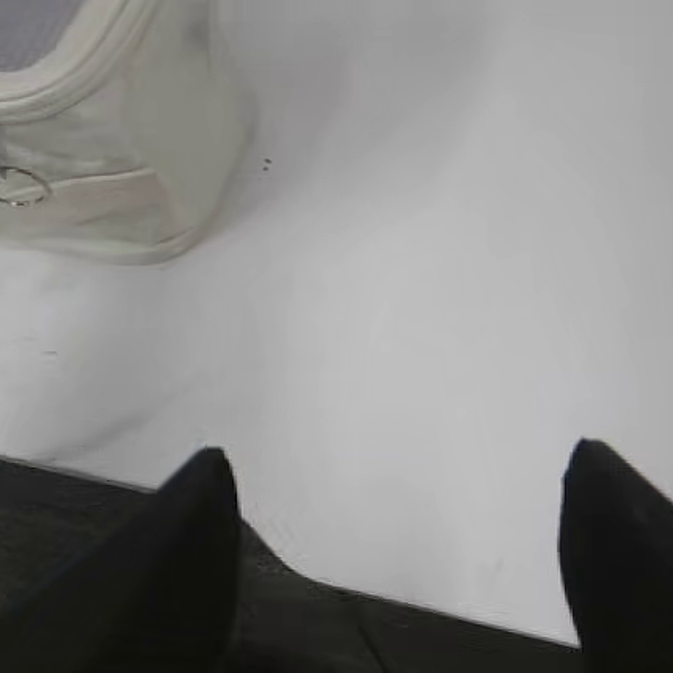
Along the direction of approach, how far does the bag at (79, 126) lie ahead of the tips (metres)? Approximately 0.240 meters.
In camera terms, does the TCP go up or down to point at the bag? Should be up.
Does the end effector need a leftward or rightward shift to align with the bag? Left, judging by the image.
